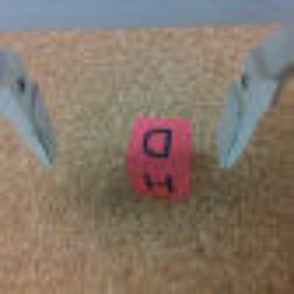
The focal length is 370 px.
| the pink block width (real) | 34 mm |
